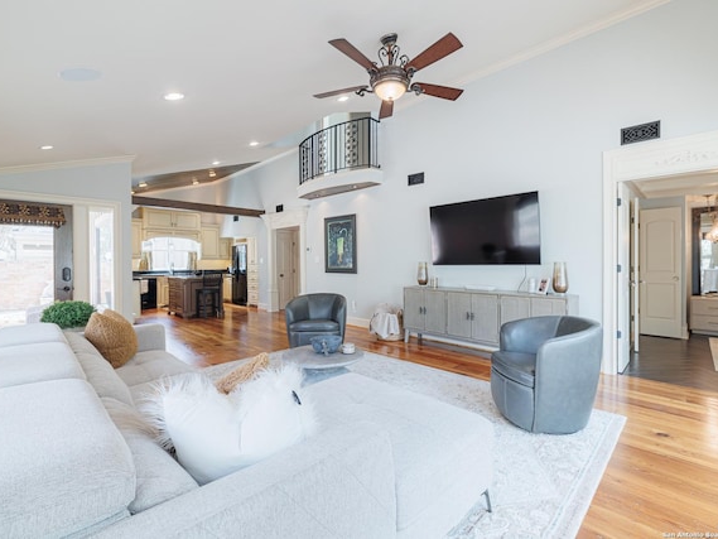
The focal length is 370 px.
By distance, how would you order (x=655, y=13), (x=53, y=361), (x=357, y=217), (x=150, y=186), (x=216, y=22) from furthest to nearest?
(x=150, y=186)
(x=357, y=217)
(x=655, y=13)
(x=216, y=22)
(x=53, y=361)

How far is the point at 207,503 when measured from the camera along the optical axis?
785 mm

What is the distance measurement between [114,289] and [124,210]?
3.71 feet

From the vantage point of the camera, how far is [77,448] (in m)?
0.81

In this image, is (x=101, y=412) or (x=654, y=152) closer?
(x=101, y=412)

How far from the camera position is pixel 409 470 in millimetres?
1314

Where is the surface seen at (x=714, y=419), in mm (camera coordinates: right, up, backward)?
(2639, -1113, -2697)

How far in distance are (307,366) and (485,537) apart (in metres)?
1.82

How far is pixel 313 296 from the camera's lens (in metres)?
4.99

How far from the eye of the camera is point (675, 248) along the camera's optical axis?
5.38 metres

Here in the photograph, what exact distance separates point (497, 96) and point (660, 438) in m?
3.93

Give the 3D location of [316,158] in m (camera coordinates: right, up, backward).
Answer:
(-0.81, 2.11, -7.08)

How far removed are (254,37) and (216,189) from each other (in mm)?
9054

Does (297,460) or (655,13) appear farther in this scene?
(655,13)

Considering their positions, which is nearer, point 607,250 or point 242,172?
point 607,250

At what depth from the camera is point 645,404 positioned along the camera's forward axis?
301cm

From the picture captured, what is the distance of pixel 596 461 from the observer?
218 centimetres

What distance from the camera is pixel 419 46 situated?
3610 millimetres

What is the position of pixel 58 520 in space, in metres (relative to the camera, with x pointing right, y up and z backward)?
(-0.55, -0.46, -0.69)

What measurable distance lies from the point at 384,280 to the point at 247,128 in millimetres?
3049

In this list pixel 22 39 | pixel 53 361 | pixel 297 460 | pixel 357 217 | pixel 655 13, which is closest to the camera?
pixel 297 460

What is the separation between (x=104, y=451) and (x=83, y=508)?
4.7 inches

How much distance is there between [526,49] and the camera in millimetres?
4204
